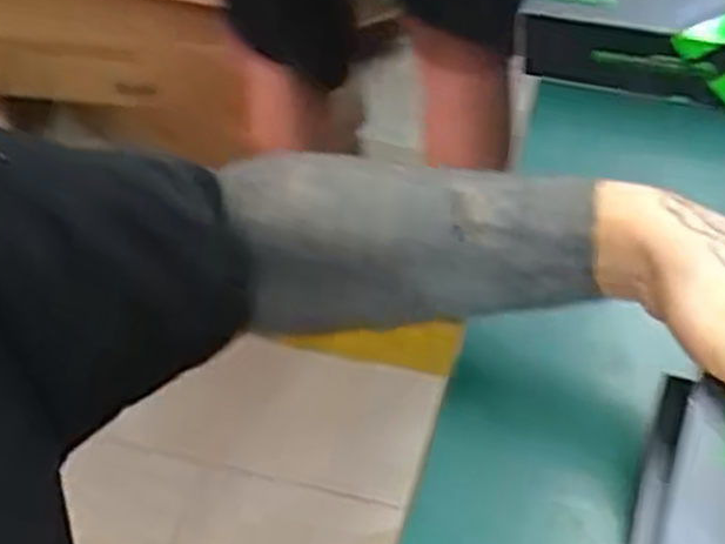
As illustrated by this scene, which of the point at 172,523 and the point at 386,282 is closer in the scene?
the point at 386,282

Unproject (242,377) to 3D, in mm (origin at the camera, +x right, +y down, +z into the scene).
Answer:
(-159, 143, 1293)

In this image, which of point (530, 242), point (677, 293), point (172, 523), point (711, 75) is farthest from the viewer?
point (172, 523)

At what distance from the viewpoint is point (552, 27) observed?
0.538 metres

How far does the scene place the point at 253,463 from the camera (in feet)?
4.043

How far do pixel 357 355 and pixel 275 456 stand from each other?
174 millimetres

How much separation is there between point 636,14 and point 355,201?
0.230 meters

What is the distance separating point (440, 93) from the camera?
3.753 feet

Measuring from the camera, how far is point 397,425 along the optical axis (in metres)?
1.231

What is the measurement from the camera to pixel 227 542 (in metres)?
1.177

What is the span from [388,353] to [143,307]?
0.924 m

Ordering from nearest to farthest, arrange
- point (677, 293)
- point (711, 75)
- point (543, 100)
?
point (677, 293) < point (711, 75) < point (543, 100)

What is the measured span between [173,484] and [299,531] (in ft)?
0.575

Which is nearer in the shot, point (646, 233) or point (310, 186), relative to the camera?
point (646, 233)

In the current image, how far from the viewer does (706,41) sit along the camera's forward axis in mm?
504

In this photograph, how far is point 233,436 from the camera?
4.110 ft

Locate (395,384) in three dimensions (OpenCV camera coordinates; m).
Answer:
(0.046, 0.154, 1.274)

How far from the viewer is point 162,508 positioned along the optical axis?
3.952 ft

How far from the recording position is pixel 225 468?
123.2 cm

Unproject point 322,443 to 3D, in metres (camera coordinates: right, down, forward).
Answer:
(-0.050, 0.224, 1.235)

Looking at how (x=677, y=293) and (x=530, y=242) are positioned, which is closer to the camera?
(x=677, y=293)

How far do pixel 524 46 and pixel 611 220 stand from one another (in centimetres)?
22.9

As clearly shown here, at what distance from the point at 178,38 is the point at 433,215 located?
2.548 feet
